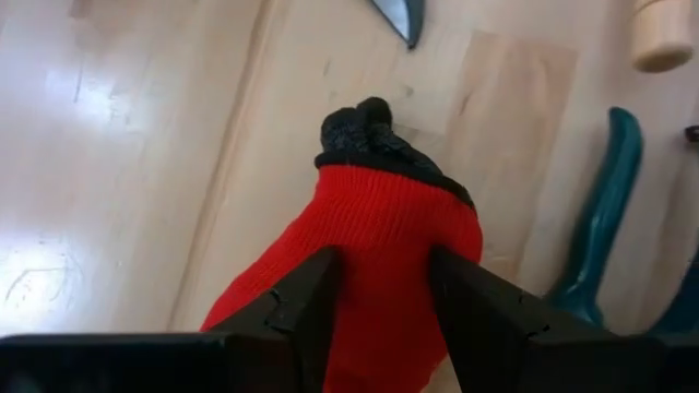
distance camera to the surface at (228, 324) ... 0.061 metres
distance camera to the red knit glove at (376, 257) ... 0.102 metres
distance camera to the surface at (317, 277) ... 0.082 metres
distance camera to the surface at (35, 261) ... 0.187 metres
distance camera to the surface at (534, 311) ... 0.066 metres
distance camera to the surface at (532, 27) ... 0.145 metres
